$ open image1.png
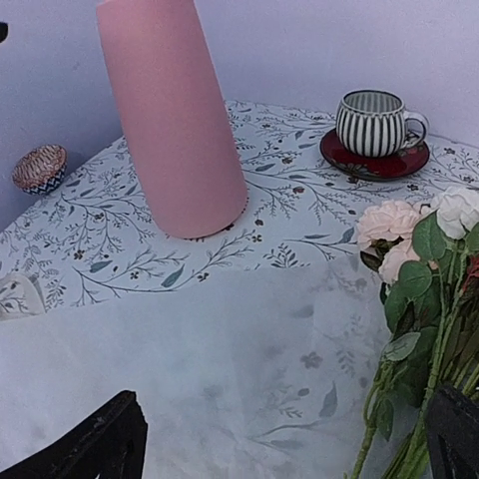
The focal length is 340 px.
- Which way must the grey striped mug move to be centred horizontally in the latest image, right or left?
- left
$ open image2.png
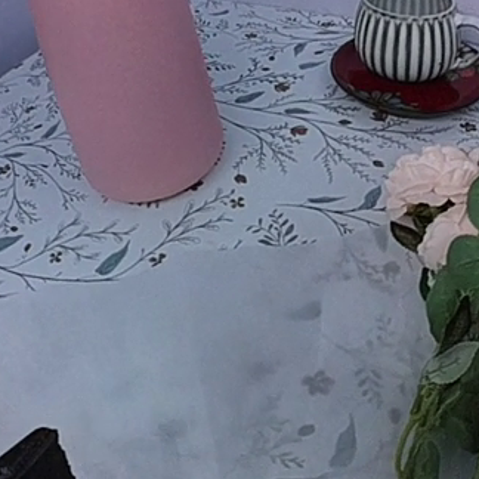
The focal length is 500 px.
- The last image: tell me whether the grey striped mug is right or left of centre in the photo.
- right
